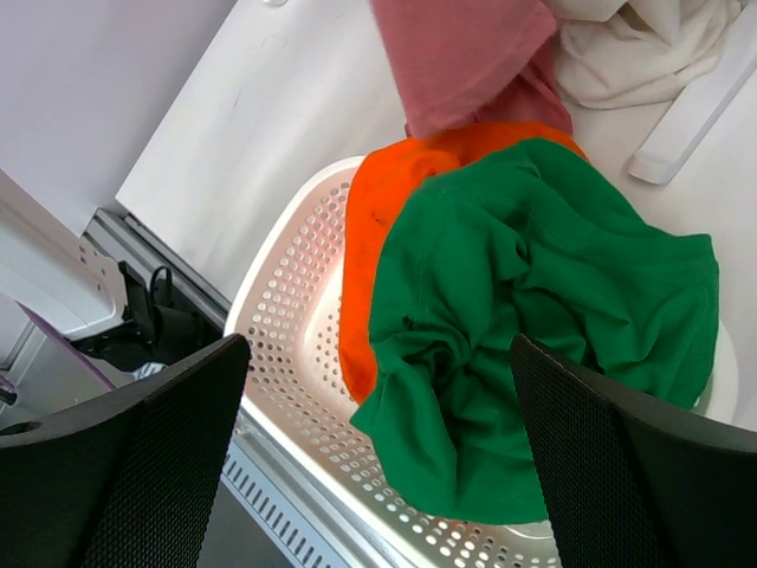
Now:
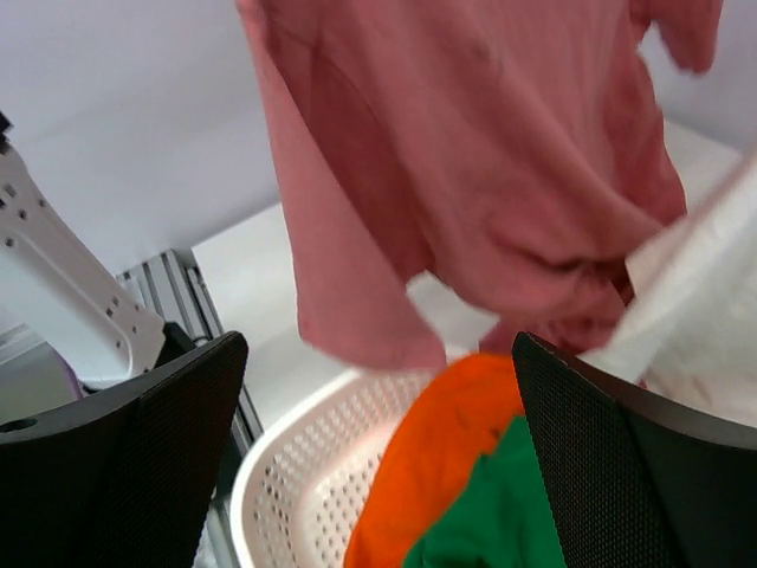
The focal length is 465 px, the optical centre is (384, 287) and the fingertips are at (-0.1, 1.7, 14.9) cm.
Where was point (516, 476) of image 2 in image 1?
[411, 240]
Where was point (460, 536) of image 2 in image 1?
[386, 309]
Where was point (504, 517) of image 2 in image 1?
[412, 277]
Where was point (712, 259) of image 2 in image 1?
out of view
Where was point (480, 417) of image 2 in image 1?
[391, 209]
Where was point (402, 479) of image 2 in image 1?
[357, 293]
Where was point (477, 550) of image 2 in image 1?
[402, 313]
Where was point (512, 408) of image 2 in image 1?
[412, 188]
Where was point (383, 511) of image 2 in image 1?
[354, 326]
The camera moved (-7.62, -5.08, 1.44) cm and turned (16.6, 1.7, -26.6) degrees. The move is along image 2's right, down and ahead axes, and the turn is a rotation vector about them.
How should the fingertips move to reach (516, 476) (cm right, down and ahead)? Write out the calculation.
Match in image 1: (411, 240)
Lens distortion: small
With the camera's turn undone = (411, 240) rotated by (-16.6, -1.7, 26.6) degrees = (385, 385)
Shift in x = 385 - 516 = -131 px
Pixels from centre = 385 - 384 = 1 px
Depth = (focal length × move right - pixels from centre × move ahead) / shift = (465 × (-7.62) - 1 × 1.44) / (-131) = (-3543.3 - 1.44) / (-131) = -3544.74 / (-131) = 27.1 cm
Right of the camera ≈ 7.8 cm
Down from the camera ≈ 11.1 cm
Offset = (right, down, depth) - fingertips = (7.8, 11.1, 27.1) - (-0.1, 1.7, 14.9) = (7.9, 9.4, 12.2) cm
Would the fingertips close on that exact spot? no
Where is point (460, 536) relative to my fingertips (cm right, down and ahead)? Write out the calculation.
Match in image 1: (386, 309)
Lens distortion: small
With the camera's turn undone = (386, 309) rotated by (-16.6, -1.7, 26.6) degrees = (330, 440)
Shift in x = 330 - 460 = -130 px
Pixels from centre = 330 - 384 = -54 px
Depth = (focal length × move right - pixels from centre × move ahead) / shift = (465 × (-7.62) - (-54) × 1.44) / (-130) = (-3543.3 - (-77.76)) / (-130) = -3465.54 / (-130) = 26.7 cm
Right of the camera ≈ 4.4 cm
Down from the camera ≈ 14.5 cm
Offset = (right, down, depth) - fingertips = (4.4, 14.5, 26.7) - (-0.1, 1.7, 14.9) = (4.5, 12.8, 11.8) cm
Would the fingertips close on that exact spot? no
